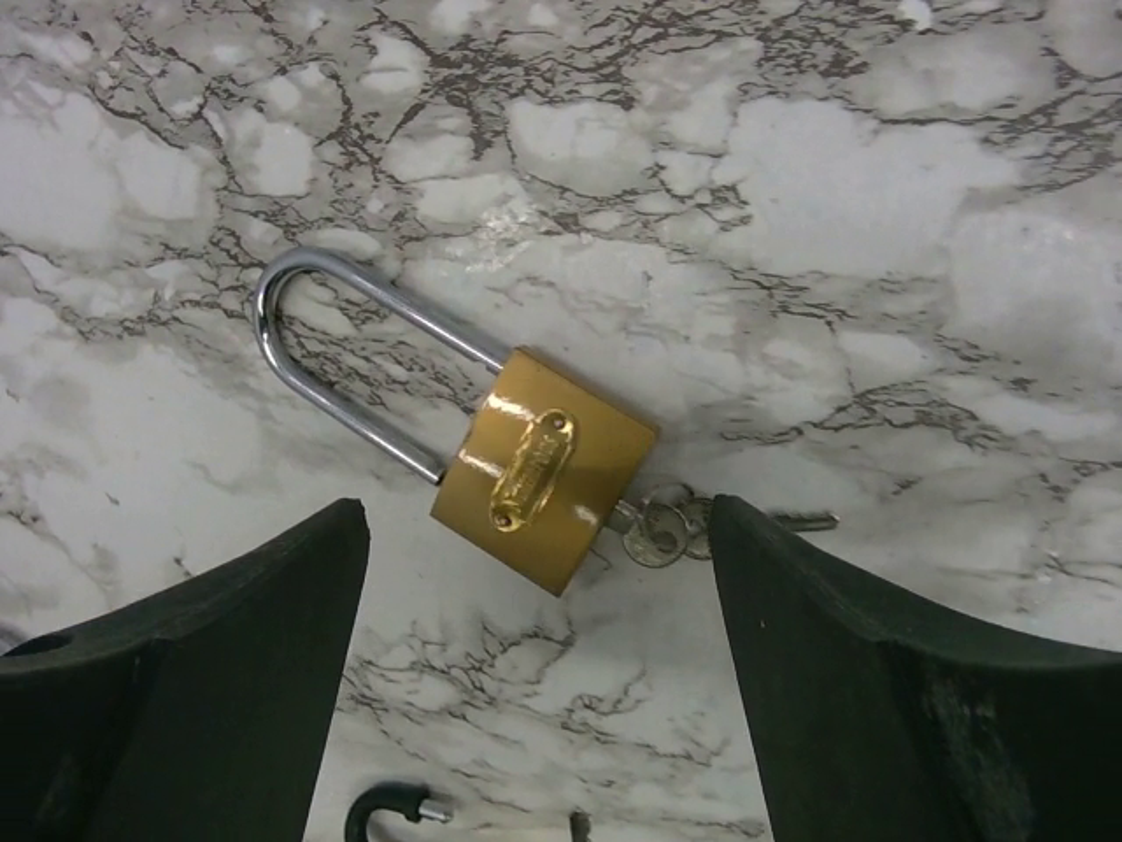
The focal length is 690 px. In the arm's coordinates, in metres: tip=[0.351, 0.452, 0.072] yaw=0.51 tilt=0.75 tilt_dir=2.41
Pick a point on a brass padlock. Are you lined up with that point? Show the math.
Brass padlock: pixel (547, 470)
Going straight down, the gripper lands at: (580, 477)
Error right in the picture ≈ -0.008 m
Error up in the picture ≈ 0.001 m
Picture right, in the arm's axes = (cos(yaw), sin(yaw)) = (cos(0.51), sin(0.51)) = (0.873, 0.488)
Picture up, in the arm's axes = (-sin(yaw), cos(yaw)) = (-0.488, 0.873)
Move = error right × picture right + error up × picture up = -0.008 × (0.873, 0.488) + 0.001 × (-0.488, 0.873) = (-0.007, -0.003) m
Target = tip + move = (0.351, 0.452) + (-0.007, -0.003) = (0.344, 0.449) m
Length of the move = √((-0.007)² + (-0.003)²) = 0.008 m
Lined up (within 0.02 m)? 0.008 < 0.02, so yes
